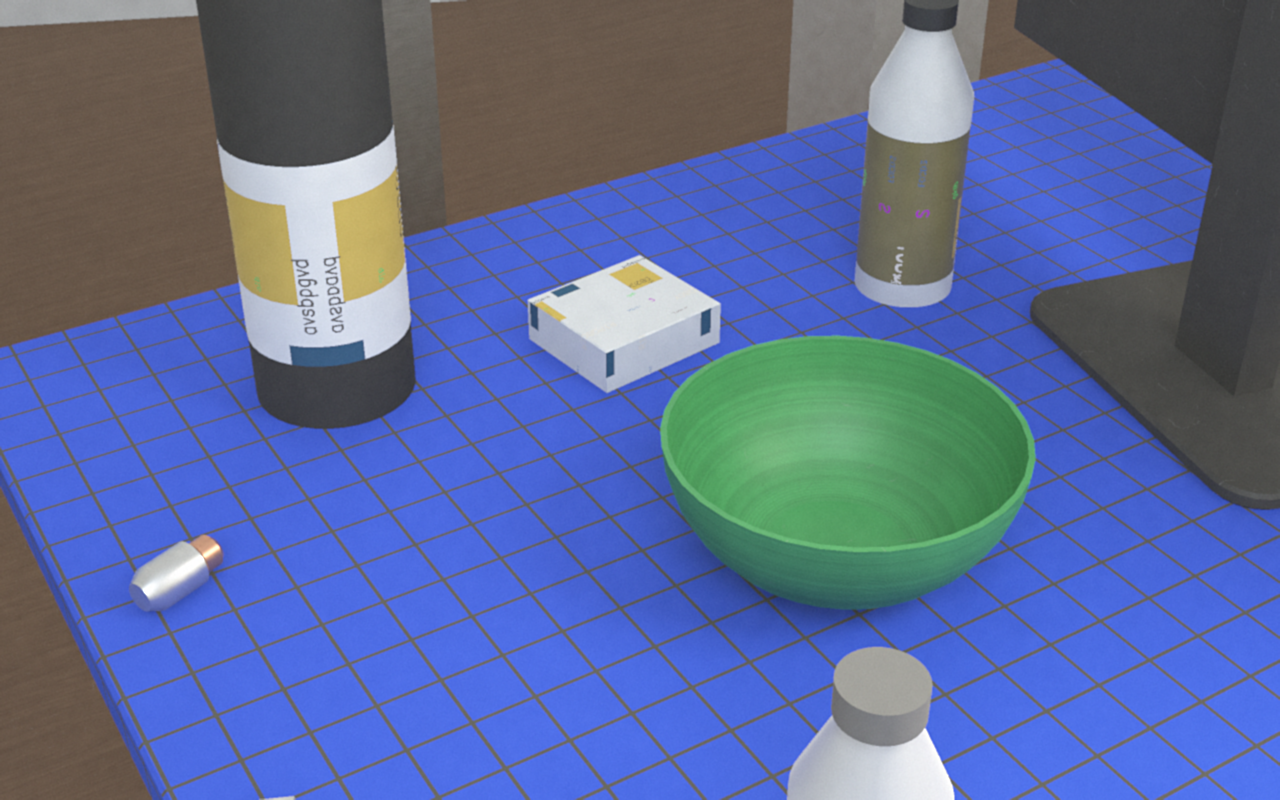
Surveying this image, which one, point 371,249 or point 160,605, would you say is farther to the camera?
point 371,249

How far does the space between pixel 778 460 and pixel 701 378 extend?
6.5 cm

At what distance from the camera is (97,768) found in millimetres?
1899

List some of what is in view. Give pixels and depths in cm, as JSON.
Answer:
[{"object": "bottle", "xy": [915, 162], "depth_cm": 95.0}, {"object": "box", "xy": [623, 322], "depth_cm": 93.6}]

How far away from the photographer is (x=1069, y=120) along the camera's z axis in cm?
122.3

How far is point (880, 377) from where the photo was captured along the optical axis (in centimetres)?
84.7

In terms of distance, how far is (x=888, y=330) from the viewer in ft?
3.220

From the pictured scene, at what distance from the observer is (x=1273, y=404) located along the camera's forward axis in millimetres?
900

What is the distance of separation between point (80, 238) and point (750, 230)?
7.013ft

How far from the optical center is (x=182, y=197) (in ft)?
10.056

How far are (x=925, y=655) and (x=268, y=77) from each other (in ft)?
1.326

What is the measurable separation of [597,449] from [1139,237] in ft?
1.361

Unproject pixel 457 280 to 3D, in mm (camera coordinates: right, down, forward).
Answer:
(-112, -74, 1030)

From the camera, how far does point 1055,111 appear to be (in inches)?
48.66

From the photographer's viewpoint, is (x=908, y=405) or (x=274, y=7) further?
(x=908, y=405)

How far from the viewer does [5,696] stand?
199.5 cm

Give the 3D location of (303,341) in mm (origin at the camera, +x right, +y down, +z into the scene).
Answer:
(-174, -30, 867)

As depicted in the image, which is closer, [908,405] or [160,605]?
[160,605]
